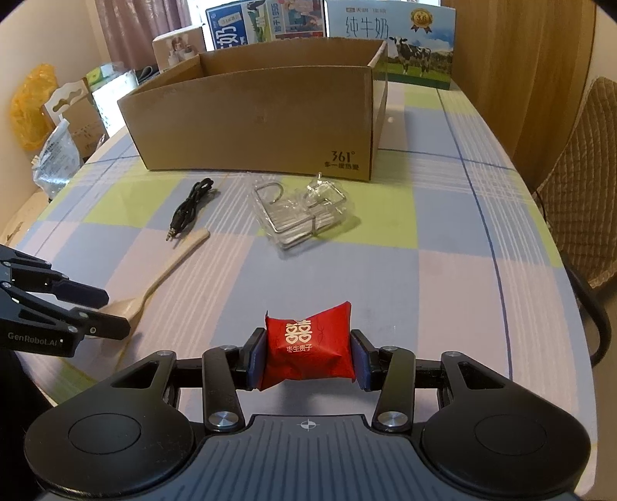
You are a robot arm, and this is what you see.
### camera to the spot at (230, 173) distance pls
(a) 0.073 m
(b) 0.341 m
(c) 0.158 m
(b)

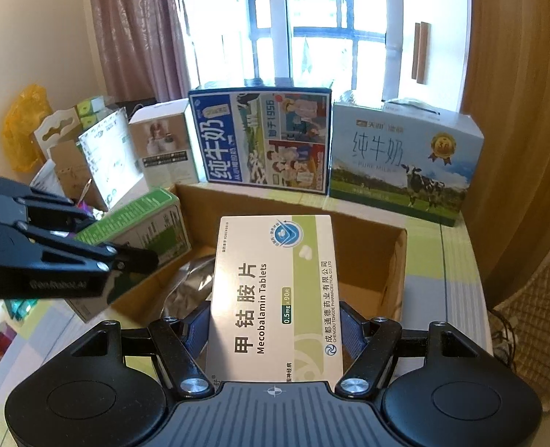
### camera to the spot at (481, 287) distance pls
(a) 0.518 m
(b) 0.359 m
(b)

